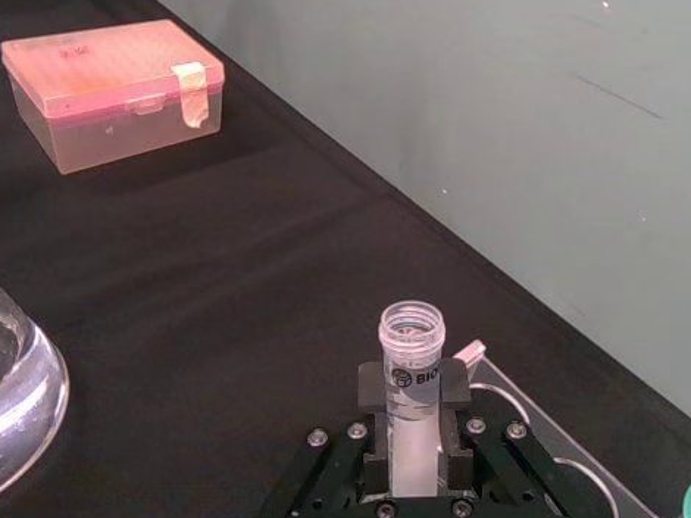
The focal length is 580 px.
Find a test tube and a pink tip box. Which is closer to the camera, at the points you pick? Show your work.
Test tube: pixel (412, 330), depth ≈ 14.9 cm
Pink tip box: pixel (105, 94), depth ≈ 34.7 cm
Comparison: 14.9 < 34.7
Closer: test tube
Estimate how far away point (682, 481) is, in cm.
27.1
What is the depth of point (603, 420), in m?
0.29
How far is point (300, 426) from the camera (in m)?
0.26
